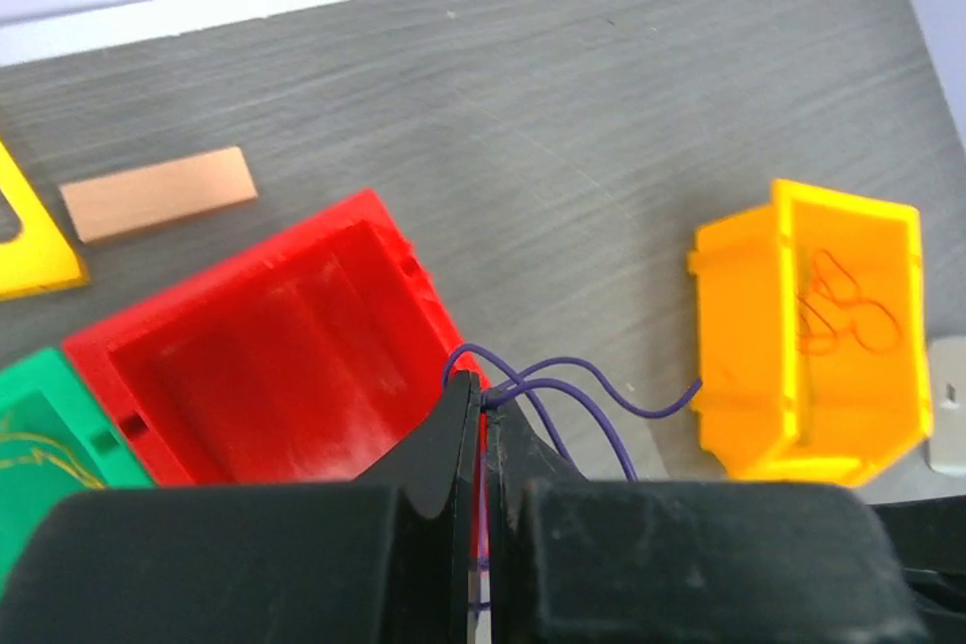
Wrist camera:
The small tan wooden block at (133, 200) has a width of 1.0 in.
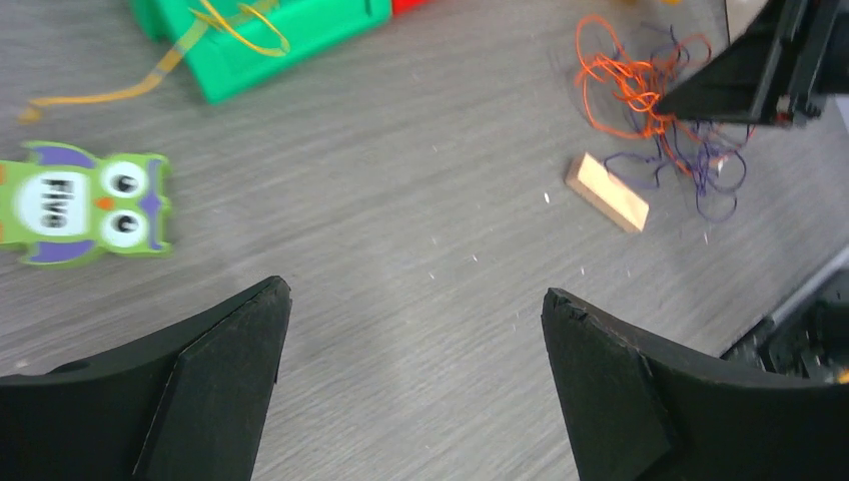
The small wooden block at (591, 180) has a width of 1.1 in.
